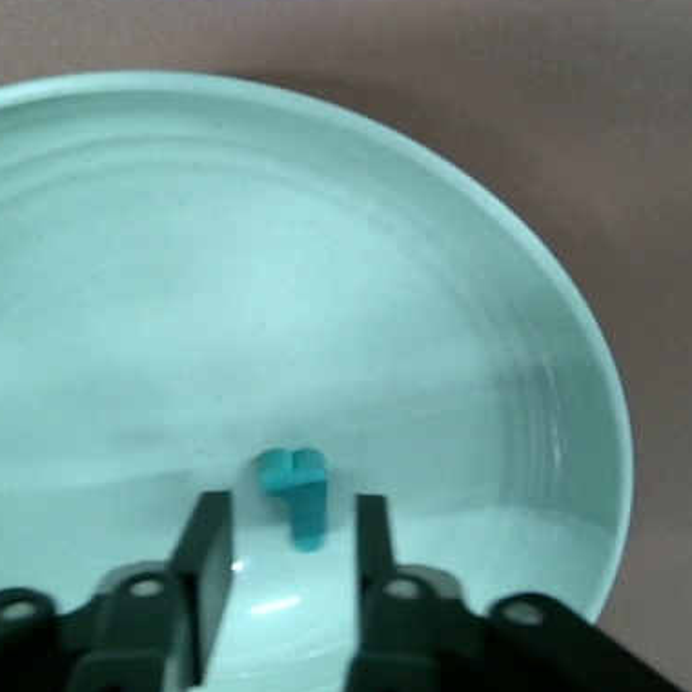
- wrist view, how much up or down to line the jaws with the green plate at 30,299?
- Up by 5.7 cm.
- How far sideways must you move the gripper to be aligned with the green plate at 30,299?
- Left by 5.8 cm.
